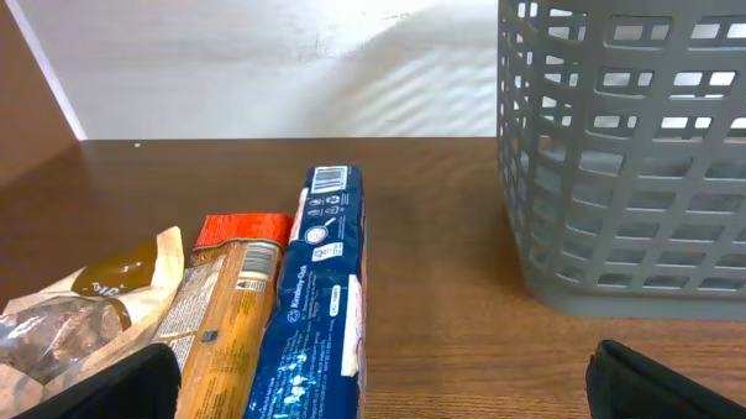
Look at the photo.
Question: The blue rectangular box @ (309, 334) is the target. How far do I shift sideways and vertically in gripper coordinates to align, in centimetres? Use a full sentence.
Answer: The sideways and vertical offset from the gripper's axis to the blue rectangular box @ (309, 334) is 4.7 cm left and 7.7 cm down.

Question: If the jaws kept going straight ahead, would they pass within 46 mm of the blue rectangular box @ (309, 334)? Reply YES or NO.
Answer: NO.

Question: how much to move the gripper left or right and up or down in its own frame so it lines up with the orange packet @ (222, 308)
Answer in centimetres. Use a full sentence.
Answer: Aligning the claw with the orange packet @ (222, 308) in the tool frame takes 12.5 cm left and 10.9 cm down.

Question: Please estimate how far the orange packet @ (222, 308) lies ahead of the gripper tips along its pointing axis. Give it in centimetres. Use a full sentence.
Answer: The orange packet @ (222, 308) lies ahead of the gripper tips, along the gripper axis, by 16.0 cm.

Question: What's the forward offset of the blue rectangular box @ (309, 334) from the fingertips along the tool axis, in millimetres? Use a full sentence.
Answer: Measured along the approach axis, the fingertips are short of the blue rectangular box @ (309, 334) by 97 mm.

